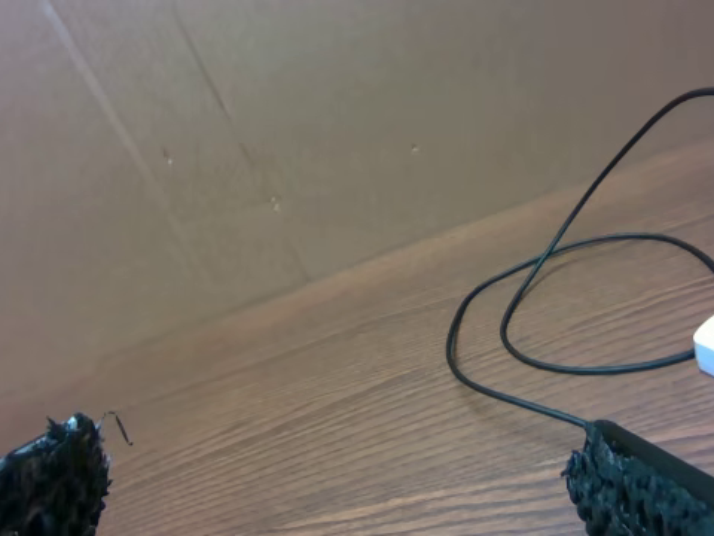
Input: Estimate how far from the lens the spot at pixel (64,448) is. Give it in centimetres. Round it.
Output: 8 cm
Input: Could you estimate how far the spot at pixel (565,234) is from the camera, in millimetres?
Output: 495 mm
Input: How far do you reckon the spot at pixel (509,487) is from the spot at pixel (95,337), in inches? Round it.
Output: 26 in
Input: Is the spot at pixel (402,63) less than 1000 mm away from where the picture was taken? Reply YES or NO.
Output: YES
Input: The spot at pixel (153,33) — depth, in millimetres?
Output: 554 mm
